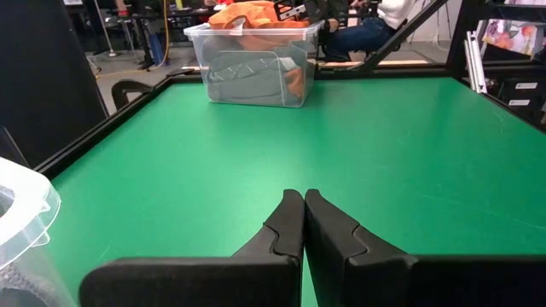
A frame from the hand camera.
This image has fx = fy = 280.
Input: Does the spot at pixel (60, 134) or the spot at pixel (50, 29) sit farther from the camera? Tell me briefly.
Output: The spot at pixel (60, 134), by depth.
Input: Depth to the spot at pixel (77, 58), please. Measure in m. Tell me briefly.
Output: Close to 1.62 meters.
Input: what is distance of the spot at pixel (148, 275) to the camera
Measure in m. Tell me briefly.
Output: Its depth is about 0.04 meters.
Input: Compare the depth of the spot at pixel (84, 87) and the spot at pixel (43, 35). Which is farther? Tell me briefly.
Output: The spot at pixel (84, 87), by depth.
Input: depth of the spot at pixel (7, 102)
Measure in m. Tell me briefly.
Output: Estimated at 1.59 meters.
